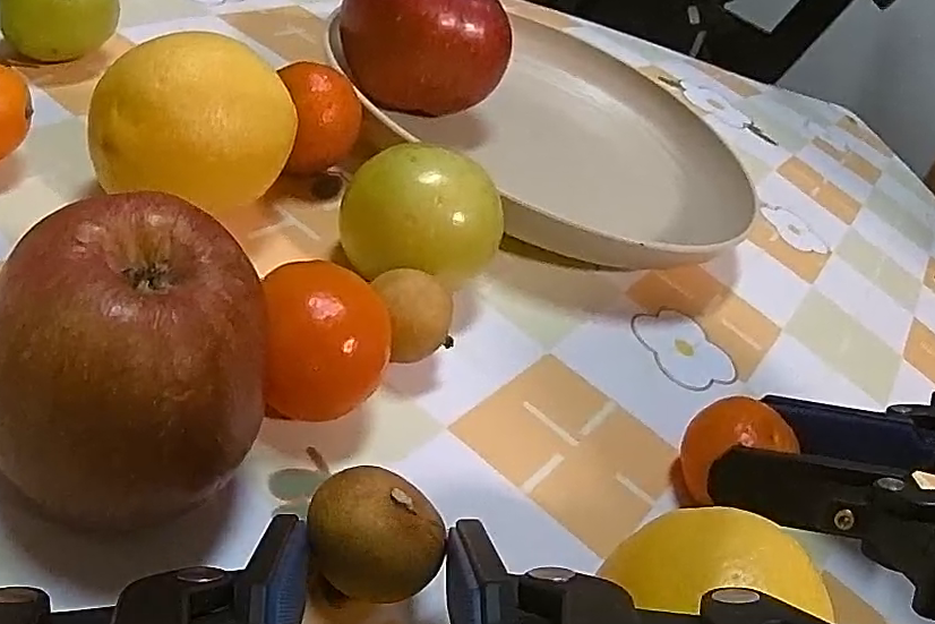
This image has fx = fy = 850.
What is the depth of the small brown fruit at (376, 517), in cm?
16.1
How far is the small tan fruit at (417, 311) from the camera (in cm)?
22.0
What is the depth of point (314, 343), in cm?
19.2
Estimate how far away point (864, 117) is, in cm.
132.4
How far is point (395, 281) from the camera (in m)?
0.22
